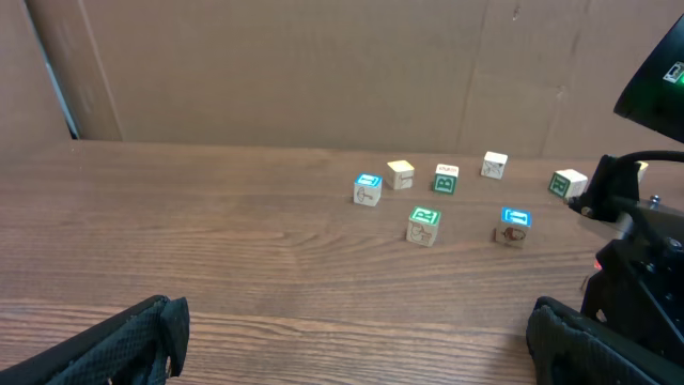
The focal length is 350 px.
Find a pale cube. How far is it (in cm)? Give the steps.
Position in the image: (514, 226)
Edge pixels: (508, 245), (519, 209)
Apparent span = √((519 − 508)² + (245 − 209)²) = 38 px
Physical span ≈ 4.2 cm
Depth = focal length × physical span / apparent span = 350 × 4.2 / 38 = 38.7 cm
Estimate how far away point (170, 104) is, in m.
0.654
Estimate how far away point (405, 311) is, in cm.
30.8
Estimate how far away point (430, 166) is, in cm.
56.8
